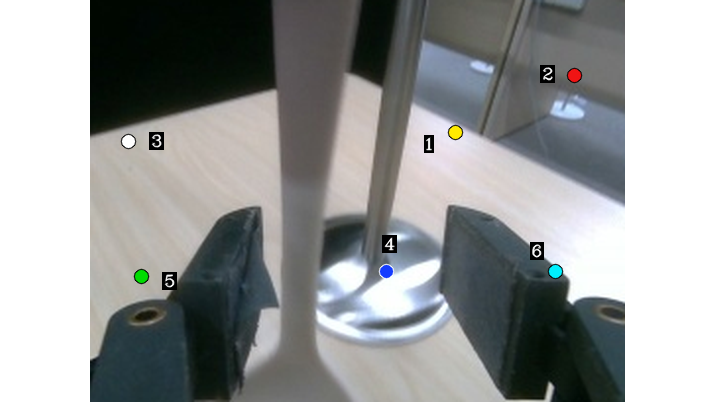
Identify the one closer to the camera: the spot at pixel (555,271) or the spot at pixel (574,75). the spot at pixel (555,271)
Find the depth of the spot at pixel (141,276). 32.3 cm
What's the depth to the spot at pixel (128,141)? 47.2 cm
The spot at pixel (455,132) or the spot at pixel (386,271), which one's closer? the spot at pixel (386,271)
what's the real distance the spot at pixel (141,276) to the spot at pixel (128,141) 21.8 cm
